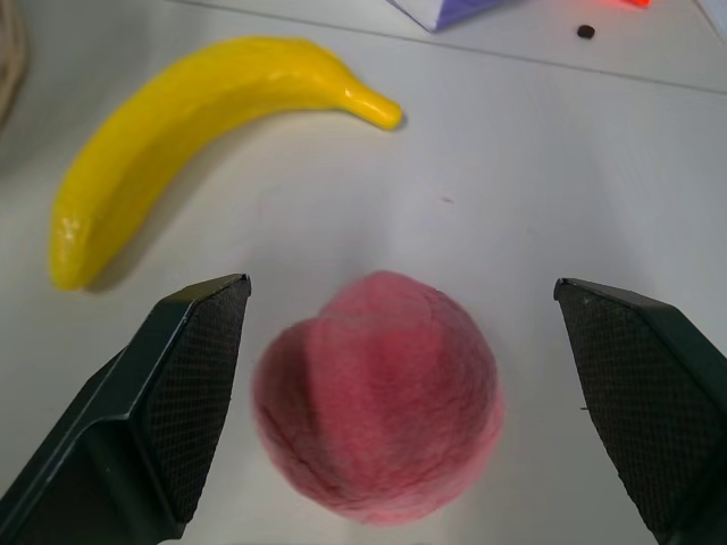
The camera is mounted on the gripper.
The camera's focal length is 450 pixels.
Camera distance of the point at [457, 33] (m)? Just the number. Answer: 0.264
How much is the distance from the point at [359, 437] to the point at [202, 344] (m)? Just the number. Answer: 0.037
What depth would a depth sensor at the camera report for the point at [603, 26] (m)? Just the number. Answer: 0.282
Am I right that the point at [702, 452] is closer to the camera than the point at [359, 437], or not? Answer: yes
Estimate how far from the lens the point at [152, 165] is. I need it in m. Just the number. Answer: 0.165
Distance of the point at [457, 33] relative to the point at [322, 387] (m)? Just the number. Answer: 0.246
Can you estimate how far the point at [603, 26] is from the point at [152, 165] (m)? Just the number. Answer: 0.286
